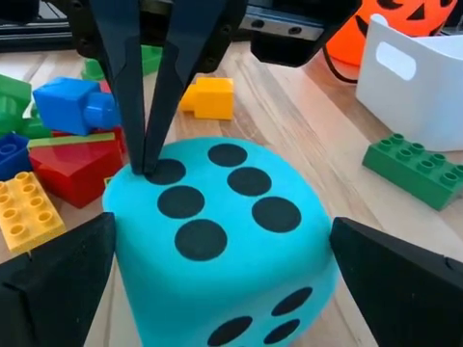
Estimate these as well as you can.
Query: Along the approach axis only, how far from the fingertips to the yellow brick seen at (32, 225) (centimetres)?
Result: The yellow brick seen at (32, 225): 6.9 cm.
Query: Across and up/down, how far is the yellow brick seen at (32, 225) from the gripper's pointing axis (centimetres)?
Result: You'd move 10.9 cm left and 3.9 cm down.
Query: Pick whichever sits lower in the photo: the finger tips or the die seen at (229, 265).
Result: In the photo, the die seen at (229, 265) appears lower than the finger tips.
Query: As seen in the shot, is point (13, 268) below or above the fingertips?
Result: Point (13, 268) appears below the fingertips in the shot.
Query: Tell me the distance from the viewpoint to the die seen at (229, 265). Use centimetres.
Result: Close to 9.5 cm.
